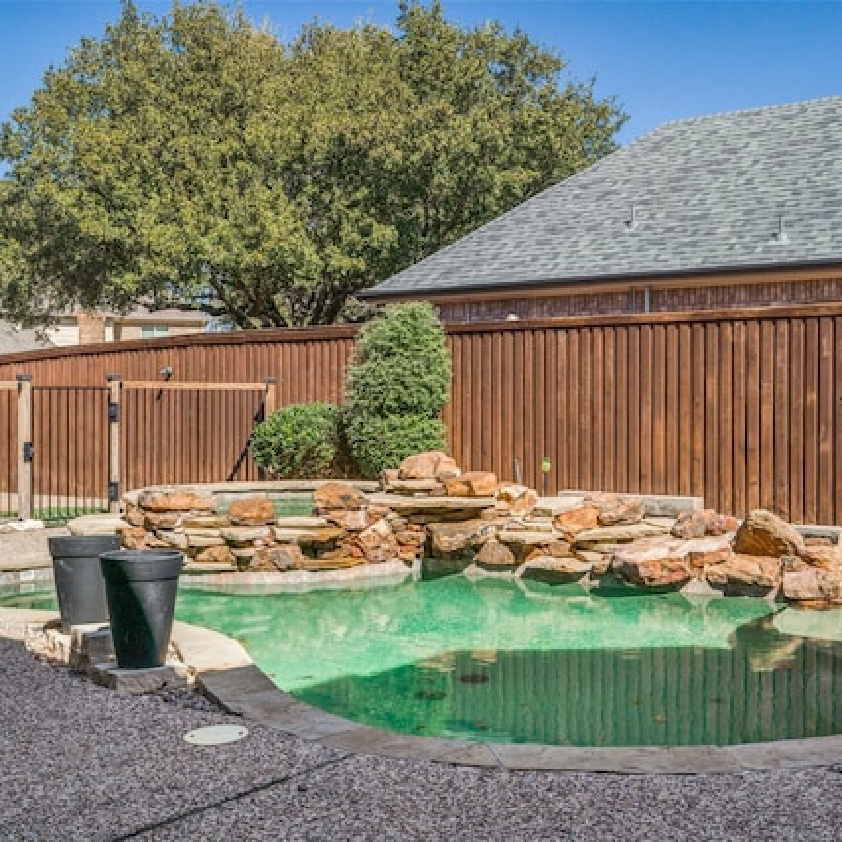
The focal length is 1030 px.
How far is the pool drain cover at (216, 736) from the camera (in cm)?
412.9
